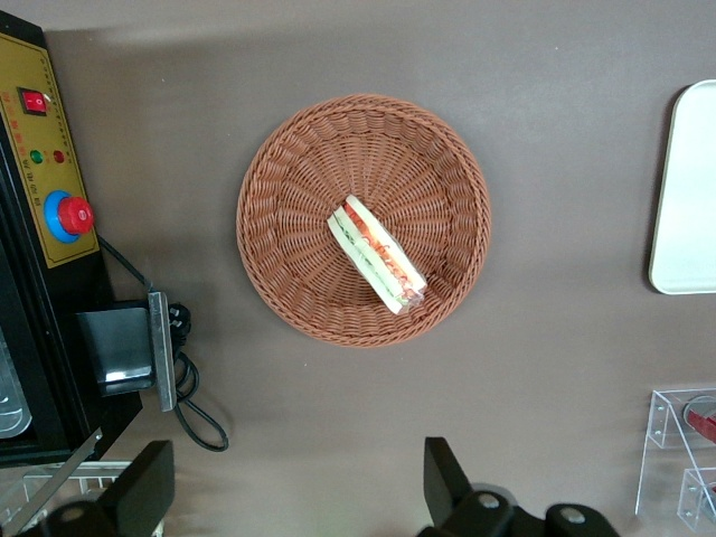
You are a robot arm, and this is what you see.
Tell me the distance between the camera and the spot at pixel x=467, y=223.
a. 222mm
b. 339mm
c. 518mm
c. 518mm
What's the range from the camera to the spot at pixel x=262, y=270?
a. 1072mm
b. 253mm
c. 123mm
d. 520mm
d. 520mm
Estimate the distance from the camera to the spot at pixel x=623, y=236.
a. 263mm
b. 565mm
b. 565mm
